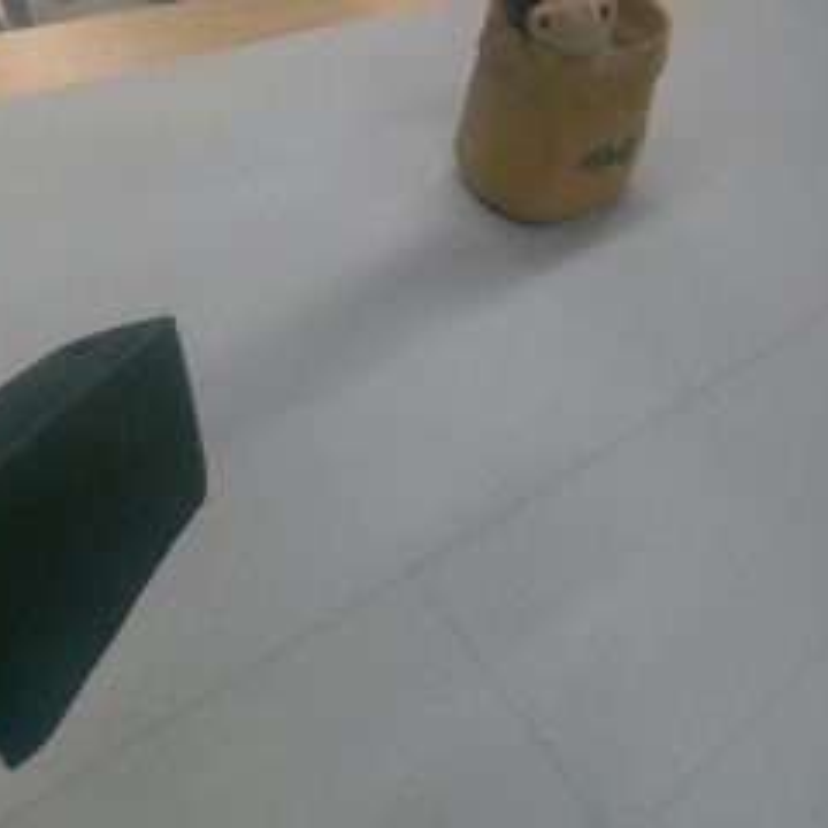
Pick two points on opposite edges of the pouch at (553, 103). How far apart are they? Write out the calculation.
Real size ≈ 7.5 cm
Opposite edges: (472, 84), (646, 126)
Size in the image = √((646 - 472)² + (126 - 84)²) = 179 px
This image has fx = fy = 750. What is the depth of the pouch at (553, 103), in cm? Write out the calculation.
Depth = focal length × real size / size in the image = 750 × 7.5 / 179 = 31.4 cm
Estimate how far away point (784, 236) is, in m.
0.357
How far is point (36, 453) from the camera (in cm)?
6.2
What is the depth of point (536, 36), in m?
0.262
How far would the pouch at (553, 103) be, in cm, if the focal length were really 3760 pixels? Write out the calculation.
Depth = focal length × real size / size in the image = 3760 × 7.5 / 179 = 157.5 cm
